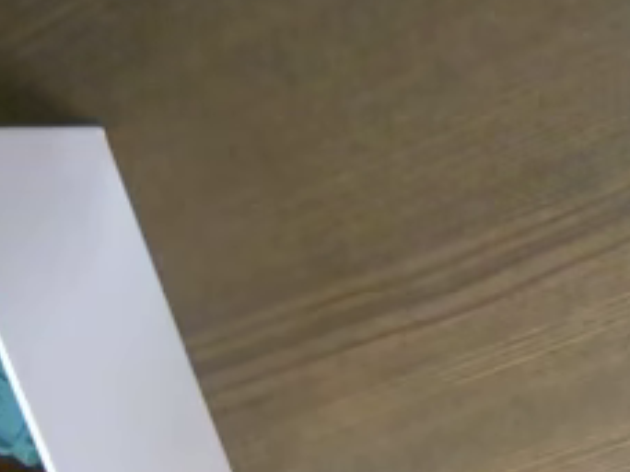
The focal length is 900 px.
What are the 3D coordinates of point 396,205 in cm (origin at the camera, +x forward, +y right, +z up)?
(36.2, 3.4, 1.2)

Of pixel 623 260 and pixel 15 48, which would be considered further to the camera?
pixel 15 48

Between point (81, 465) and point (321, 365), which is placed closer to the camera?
point (81, 465)

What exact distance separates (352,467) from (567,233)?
13.6cm

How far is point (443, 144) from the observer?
0.353 metres

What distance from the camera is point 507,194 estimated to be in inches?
13.66

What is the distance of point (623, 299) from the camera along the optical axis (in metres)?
0.337

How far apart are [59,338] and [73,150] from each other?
8.3cm

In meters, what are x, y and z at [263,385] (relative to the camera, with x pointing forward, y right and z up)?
(0.391, -0.020, -0.063)

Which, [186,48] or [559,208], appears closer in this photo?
[559,208]

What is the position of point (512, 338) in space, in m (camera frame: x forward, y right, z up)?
(0.353, 0.080, -0.041)

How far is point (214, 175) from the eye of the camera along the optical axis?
1.267 ft

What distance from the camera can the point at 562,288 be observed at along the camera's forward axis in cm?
34.4

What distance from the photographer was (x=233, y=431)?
39.8cm

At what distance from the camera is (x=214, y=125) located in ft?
1.259

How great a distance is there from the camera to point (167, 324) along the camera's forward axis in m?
0.394

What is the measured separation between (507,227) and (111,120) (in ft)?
0.564

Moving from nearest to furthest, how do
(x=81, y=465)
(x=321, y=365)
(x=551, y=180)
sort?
(x=81, y=465) → (x=551, y=180) → (x=321, y=365)

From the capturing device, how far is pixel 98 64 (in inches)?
15.65

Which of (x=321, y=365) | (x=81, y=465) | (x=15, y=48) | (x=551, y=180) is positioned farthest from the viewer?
(x=15, y=48)

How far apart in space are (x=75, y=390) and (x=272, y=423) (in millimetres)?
95

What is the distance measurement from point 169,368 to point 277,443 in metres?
0.055

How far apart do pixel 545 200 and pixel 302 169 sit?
0.100 metres
